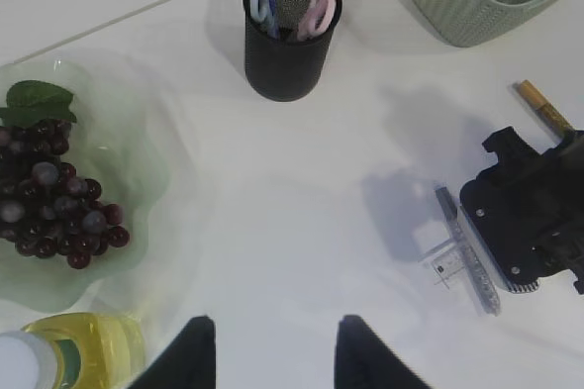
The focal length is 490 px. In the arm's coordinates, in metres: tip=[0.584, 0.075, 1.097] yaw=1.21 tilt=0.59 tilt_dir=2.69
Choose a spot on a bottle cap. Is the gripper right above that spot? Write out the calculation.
Bottle cap: at (11, 368)
Where the gripper would land: (249, 333)
Error right in the image: about -0.120 m
Error up in the image: about -0.014 m
Image right, in the arm's axes = (cos(yaw), sin(yaw)) = (cos(1.21), sin(1.21)) = (0.353, 0.936)
Image up, in the arm's axes = (-sin(yaw), cos(yaw)) = (-0.936, 0.353)
Move = error right * image right + error up * image up = -0.120 * (0.353, 0.936) + (-0.014) * (-0.936, 0.353) = (-0.029, -0.117) m
Goal = tip + move = (0.584, 0.075) + (-0.029, -0.117) = (0.555, -0.042) m
Length of the move = sqrt((-0.029)^2 + (-0.117)^2) = 0.121 m
Lined up (within 0.02 m)? 0.121 >= 0.02, so no
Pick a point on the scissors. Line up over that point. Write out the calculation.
Scissors: at (314, 24)
Where the gripper would land: (249, 333)
Error right in the image: about 0.048 m
Error up in the image: about 0.251 m
Image right, in the arm's axes = (cos(yaw), sin(yaw)) = (cos(1.21), sin(1.21)) = (0.353, 0.936)
Image up, in the arm's axes = (-sin(yaw), cos(yaw)) = (-0.936, 0.353)
Move = error right * image right + error up * image up = 0.048 * (0.353, 0.936) + 0.251 * (-0.936, 0.353) = (-0.218, 0.134) m
Goal = tip + move = (0.584, 0.075) + (-0.218, 0.134) = (0.366, 0.209) m
Length of the move = sqrt((-0.218)^2 + 0.134^2) = 0.256 m
Lined up already (within 0.02 m)? 0.256 >= 0.02, so no
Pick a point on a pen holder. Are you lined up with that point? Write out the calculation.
Pen holder: at (283, 68)
Where the gripper would land: (249, 333)
Error right in the image: about 0.026 m
Error up in the image: about 0.233 m
Image right, in the arm's axes = (cos(yaw), sin(yaw)) = (cos(1.21), sin(1.21)) = (0.353, 0.936)
Image up, in the arm's axes = (-sin(yaw), cos(yaw)) = (-0.936, 0.353)
Move = error right * image right + error up * image up = 0.026 * (0.353, 0.936) + 0.233 * (-0.936, 0.353) = (-0.209, 0.107) m
Goal = tip + move = (0.584, 0.075) + (-0.209, 0.107) = (0.375, 0.182) m
Length of the move = sqrt((-0.209)^2 + 0.107^2) = 0.235 m
Lined up (within 0.02 m)? 0.235 >= 0.02, so no
